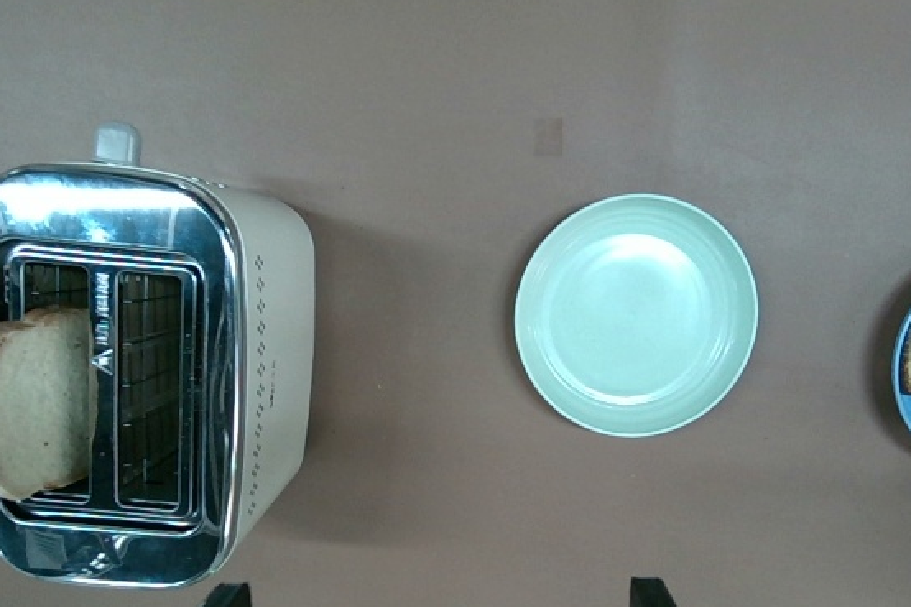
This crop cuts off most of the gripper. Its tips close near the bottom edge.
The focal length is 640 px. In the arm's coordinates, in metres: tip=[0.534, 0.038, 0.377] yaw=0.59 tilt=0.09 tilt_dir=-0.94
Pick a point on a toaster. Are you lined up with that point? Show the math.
Toaster: at (189, 272)
Spot straight below the gripper: (471, 346)
Gap right in the image ≈ -0.150 m
Gap up in the image ≈ 0.075 m
Image right, in the arm's axes = (cos(yaw), sin(yaw)) = (cos(0.59), sin(0.59)) = (0.831, 0.556)
Image up, in the arm's axes = (-sin(yaw), cos(yaw)) = (-0.556, 0.831)
Move = gap right · image right + gap up · image up = -0.150 · (0.831, 0.556) + 0.075 · (-0.556, 0.831) = (-0.166, -0.021) m
New position = tip + move = (0.534, 0.038) + (-0.166, -0.021) = (0.368, 0.017) m
Distance to move = √((-0.166)² + (-0.021)²) = 0.167 m
Lined up (within 0.02 m)? 0.167 ≥ 0.02, so no
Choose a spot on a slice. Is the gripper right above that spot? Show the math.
Slice: at (25, 397)
Spot straight below the gripper: (471, 346)
Gap right in the image ≈ -0.238 m
Gap up in the image ≈ 0.011 m (as if seen from straight overhead; perspective puts the point's pixel below the landing spot)
Image right, in the arm's axes = (cos(yaw), sin(yaw)) = (cos(0.59), sin(0.59)) = (0.831, 0.556)
Image up, in the arm's axes = (-sin(yaw), cos(yaw)) = (-0.556, 0.831)
Move = gap right · image right + gap up · image up = -0.238 · (0.831, 0.556) + 0.011 · (-0.556, 0.831) = (-0.204, -0.123) m
New position = tip + move = (0.534, 0.038) + (-0.204, -0.123) = (0.330, -0.085) m
Distance to move = √((-0.204)² + (-0.123)²) = 0.238 m
Lined up (within 0.02 m)? 0.238 ≥ 0.02, so no
